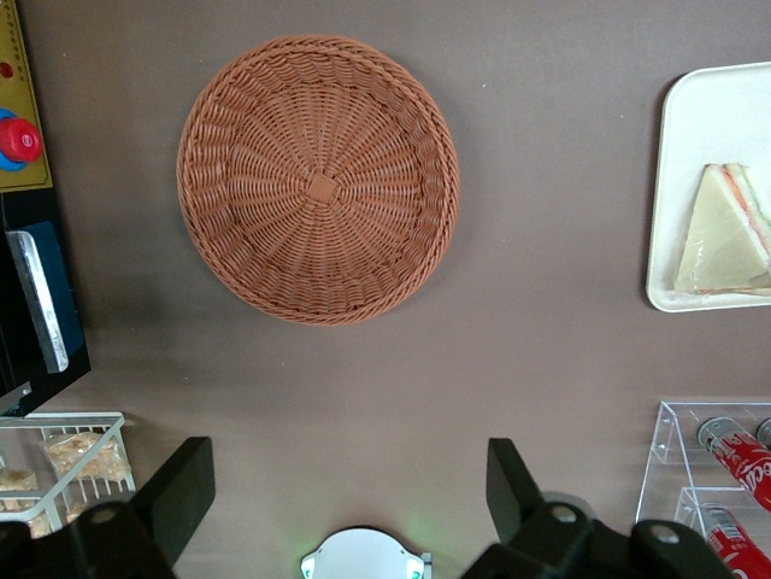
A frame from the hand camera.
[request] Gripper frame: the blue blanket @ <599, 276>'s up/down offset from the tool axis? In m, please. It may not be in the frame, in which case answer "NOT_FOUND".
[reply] NOT_FOUND
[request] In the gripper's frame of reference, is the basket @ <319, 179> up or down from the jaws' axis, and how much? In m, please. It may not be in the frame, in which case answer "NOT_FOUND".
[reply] up by 0.12
